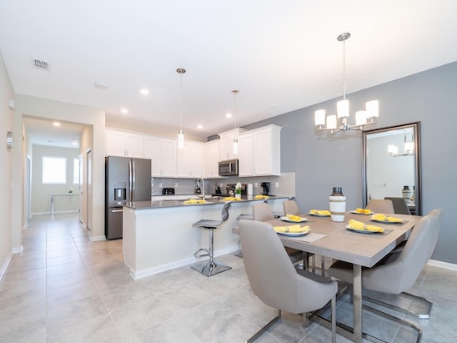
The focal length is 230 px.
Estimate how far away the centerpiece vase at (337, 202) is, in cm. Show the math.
Edge pixels: (337, 186), (337, 222)
Actual size ≈ 34.7 cm
Size in pixels = 222 - 186 = 36 px
Depth = focal length * actual size / size in pixels = 230 * 34.7 / 36 = 221.7 cm
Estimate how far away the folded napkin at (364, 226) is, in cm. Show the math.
Edge pixels: (348, 222), (383, 232)
Actual size ≈ 29.1 cm
Size in pixels = sqrt((383 - 348)^2 + (232 - 222)^2) = 36 px
Depth = focal length * actual size / size in pixels = 230 * 29.1 / 36 = 185.9 cm
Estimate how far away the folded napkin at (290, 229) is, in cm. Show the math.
Edge pixels: (274, 229), (310, 228)
Actual size ≈ 26.9 cm
Size in pixels = sqrt((310 - 274)^2 + (229 - 228)^2) = 36 px
Depth = focal length * actual size / size in pixels = 230 * 26.9 / 36 = 171.9 cm
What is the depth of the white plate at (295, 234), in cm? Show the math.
Edge pixels: (276, 233), (309, 233)
Actual size ≈ 24.1 cm
Size in pixels = 309 - 276 = 33 px
Depth = focal length * actual size / size in pixels = 230 * 24.1 / 33 = 168.0 cm
